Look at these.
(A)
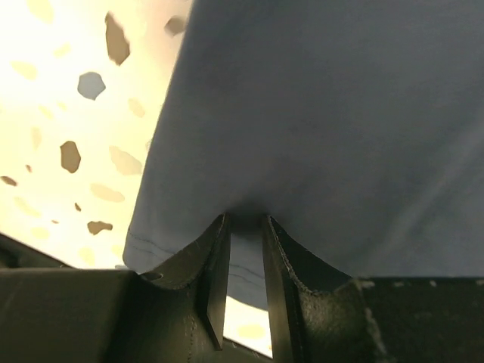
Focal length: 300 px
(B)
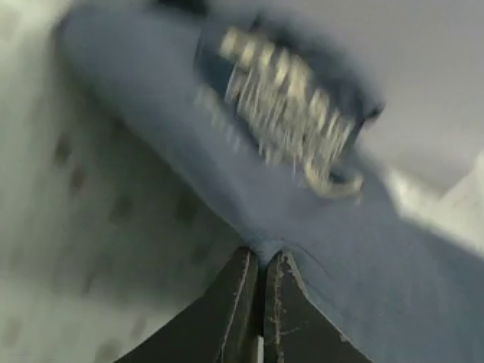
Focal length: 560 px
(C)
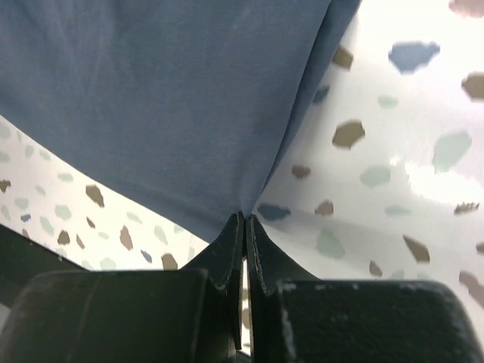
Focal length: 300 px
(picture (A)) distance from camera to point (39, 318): 3.0 centimetres
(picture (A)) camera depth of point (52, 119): 15.2 centimetres
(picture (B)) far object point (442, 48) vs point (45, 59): point (442, 48)
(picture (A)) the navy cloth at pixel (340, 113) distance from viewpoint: 12.0 centimetres
